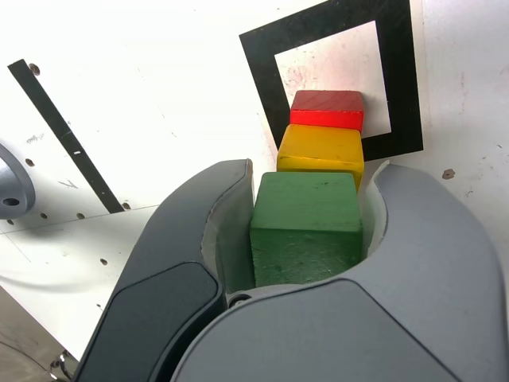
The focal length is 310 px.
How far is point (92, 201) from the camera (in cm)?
31.0
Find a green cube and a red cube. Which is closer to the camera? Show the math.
Green cube: pixel (306, 226), depth ≈ 10.5 cm
Red cube: pixel (320, 107), depth ≈ 17.4 cm
Depths: 10.5 < 17.4
Closer: green cube
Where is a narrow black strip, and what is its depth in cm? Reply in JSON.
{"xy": [20, 69], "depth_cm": 24.6}
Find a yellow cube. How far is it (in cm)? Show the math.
Pixel: (310, 147)
Edges: (281, 141), (363, 161)
Size in the image = √((363 - 281)² + (161 - 141)²) = 84 px
Actual size ≈ 4.1 cm
Depth = focal length · actual size / size in the image = 310 · 4.1 / 84 = 15.1 cm
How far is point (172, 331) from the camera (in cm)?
6.1
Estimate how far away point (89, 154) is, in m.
0.277
